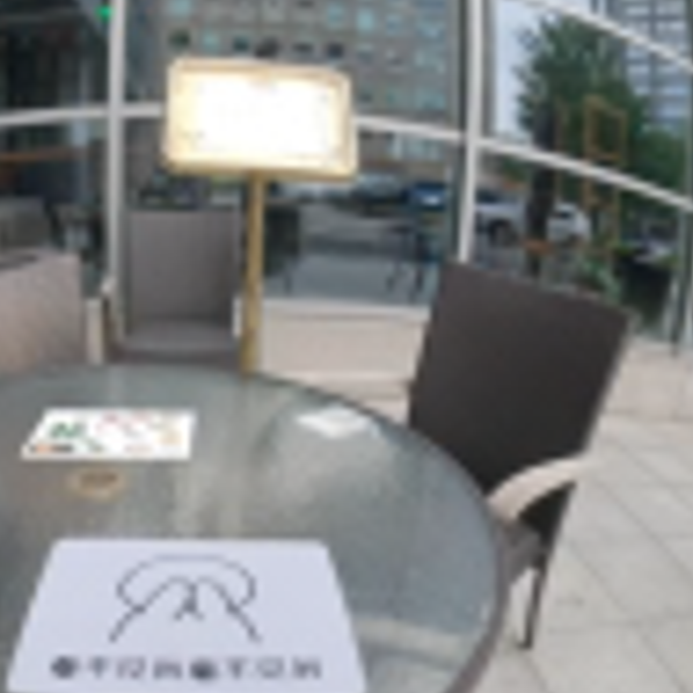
Of the two, the point at <652, 412> and the round table @ <382, 506>, which is closest to the camera? Write NOT_FOUND for anything that's not in the picture.
Answer:
the round table @ <382, 506>
Which of the point at <660, 149> or the point at <448, 499> is the shorter distance from the camera?
Answer:
the point at <448, 499>
For this image, determine the depth of the point at <361, 171>.
Answer:
3.26 m
